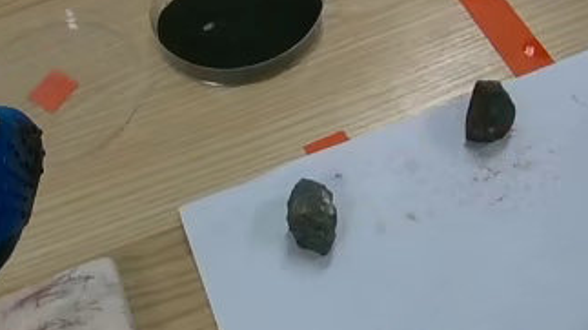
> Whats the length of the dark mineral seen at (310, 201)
2.7 centimetres.
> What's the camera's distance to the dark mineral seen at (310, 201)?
28.1 centimetres.
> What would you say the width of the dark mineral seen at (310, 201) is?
1.8 centimetres.
